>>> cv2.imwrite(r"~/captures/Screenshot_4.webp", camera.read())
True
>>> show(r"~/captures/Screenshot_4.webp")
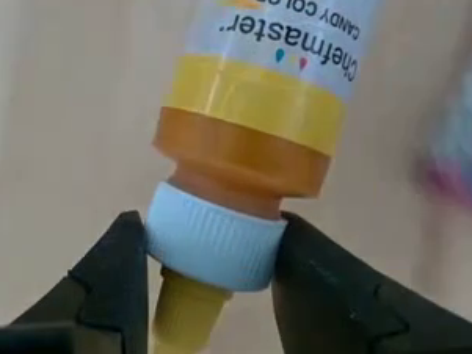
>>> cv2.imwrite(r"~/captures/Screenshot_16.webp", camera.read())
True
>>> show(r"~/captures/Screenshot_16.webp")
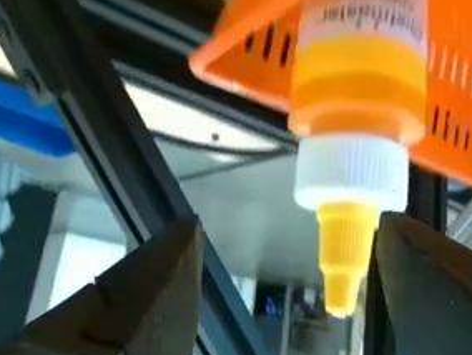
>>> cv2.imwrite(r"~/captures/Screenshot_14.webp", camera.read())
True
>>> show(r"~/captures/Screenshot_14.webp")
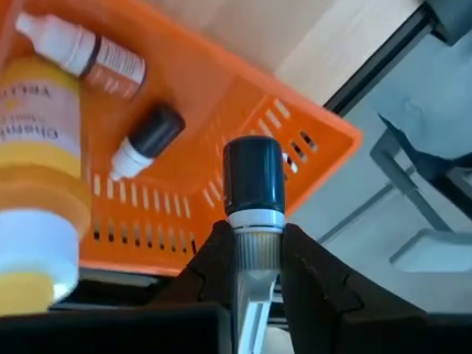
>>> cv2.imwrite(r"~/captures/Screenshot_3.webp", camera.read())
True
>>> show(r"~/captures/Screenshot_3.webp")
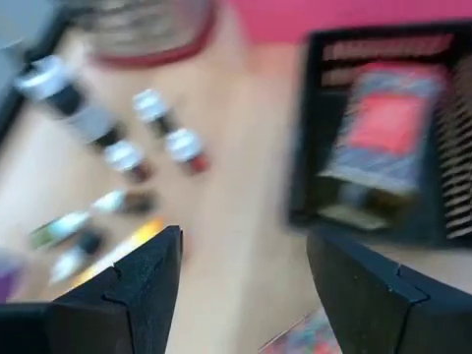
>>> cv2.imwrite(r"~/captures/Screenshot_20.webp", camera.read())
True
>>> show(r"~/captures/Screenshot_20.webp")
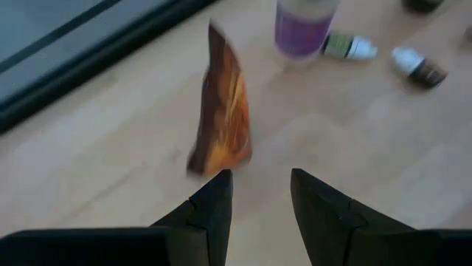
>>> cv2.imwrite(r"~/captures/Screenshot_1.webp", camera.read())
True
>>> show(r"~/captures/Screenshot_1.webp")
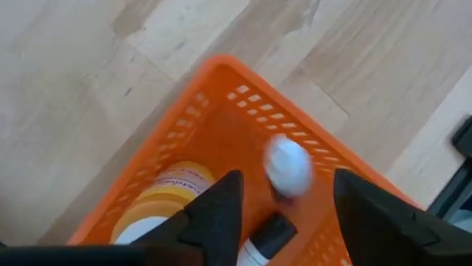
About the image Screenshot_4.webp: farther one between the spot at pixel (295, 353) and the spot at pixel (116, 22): the spot at pixel (116, 22)
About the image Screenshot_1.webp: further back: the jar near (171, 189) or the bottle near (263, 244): the bottle
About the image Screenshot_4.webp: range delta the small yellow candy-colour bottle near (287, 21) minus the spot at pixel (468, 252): -13.7 cm
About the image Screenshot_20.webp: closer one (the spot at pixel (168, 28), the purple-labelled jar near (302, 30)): the purple-labelled jar near (302, 30)
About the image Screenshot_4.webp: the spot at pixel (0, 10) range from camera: 20.0 cm
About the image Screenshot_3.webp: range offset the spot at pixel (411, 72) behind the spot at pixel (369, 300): 11.7 cm
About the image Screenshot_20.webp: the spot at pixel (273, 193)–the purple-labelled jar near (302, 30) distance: 13.6 cm
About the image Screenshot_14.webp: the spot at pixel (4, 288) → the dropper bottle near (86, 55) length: 8.7 cm
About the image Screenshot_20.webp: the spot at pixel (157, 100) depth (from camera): 24.2 cm
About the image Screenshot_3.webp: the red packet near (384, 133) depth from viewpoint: 17.4 cm
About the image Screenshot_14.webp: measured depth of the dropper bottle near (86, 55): 13.3 cm
